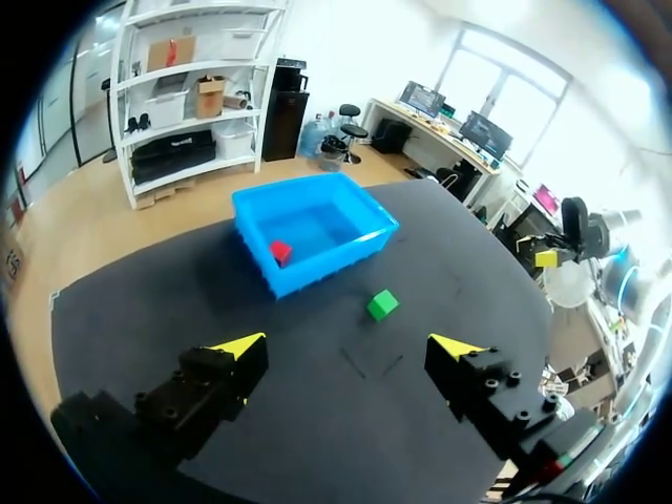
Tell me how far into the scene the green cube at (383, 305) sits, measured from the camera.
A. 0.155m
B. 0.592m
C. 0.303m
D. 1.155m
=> C. 0.303m
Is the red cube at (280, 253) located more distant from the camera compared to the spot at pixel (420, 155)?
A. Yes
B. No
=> B. No
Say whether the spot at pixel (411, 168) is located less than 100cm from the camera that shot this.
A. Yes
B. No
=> B. No
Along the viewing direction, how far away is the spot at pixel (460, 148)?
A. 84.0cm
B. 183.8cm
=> B. 183.8cm
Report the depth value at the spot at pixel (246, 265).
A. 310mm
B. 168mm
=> A. 310mm
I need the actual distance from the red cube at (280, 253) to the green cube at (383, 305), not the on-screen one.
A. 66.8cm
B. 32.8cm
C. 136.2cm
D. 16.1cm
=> D. 16.1cm
